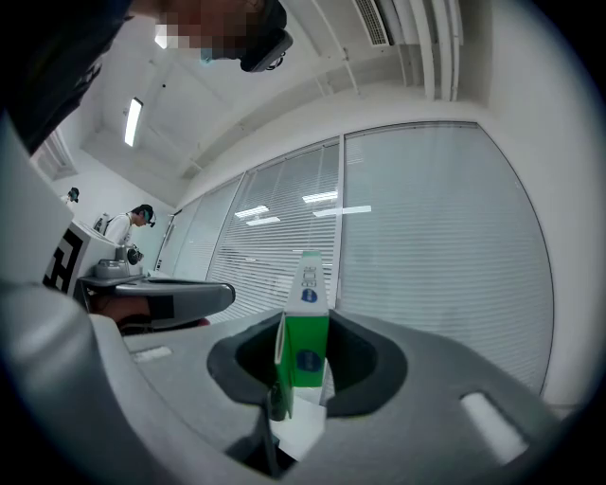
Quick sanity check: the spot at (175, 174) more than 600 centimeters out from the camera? no
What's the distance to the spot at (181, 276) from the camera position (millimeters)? about 1418 millimeters
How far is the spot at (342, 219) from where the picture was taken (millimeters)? about 679 millimeters
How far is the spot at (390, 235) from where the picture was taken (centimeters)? about 54.3 centimeters
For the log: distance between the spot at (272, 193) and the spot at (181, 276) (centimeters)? about 155.6 centimeters
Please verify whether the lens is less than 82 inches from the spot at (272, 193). yes
